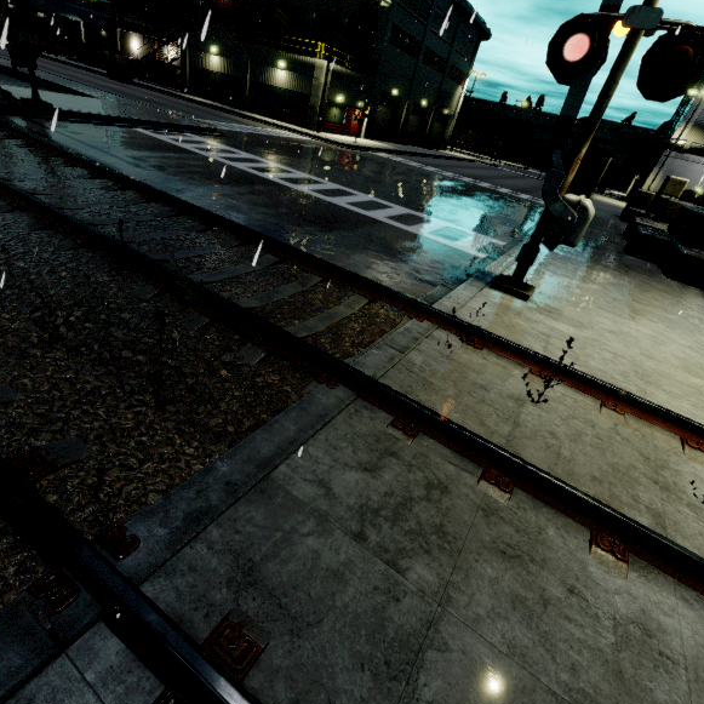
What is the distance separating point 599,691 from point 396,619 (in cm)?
104

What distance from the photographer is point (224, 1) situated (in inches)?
1620

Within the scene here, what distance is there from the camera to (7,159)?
7.46 m

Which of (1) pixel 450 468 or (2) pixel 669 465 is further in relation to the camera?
(2) pixel 669 465

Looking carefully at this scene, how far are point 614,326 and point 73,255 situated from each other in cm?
828

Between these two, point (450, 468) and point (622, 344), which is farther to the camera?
point (622, 344)

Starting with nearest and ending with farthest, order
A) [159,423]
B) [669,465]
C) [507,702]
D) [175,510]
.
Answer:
[507,702], [175,510], [159,423], [669,465]

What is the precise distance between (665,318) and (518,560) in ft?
25.7

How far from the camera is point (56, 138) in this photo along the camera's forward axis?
10.6 meters

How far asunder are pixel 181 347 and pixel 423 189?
56.8 ft

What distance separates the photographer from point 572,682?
1.97m

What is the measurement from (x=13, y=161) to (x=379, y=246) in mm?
7517

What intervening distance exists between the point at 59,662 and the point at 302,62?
126 ft

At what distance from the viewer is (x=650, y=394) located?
193 inches

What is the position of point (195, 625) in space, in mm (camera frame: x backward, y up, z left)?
(-1776, -1273, 728)

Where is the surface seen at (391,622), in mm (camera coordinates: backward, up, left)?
(-1999, -1389, -201)

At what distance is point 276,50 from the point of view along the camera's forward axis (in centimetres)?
3146

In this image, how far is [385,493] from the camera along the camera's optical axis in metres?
2.67

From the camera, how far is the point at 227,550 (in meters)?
2.09

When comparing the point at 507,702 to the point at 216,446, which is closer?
the point at 507,702

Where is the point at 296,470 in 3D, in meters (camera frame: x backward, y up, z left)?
(-2.65, -0.82, 0.39)

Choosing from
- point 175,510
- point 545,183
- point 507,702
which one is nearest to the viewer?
point 507,702

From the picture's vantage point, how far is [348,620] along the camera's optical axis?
6.41ft
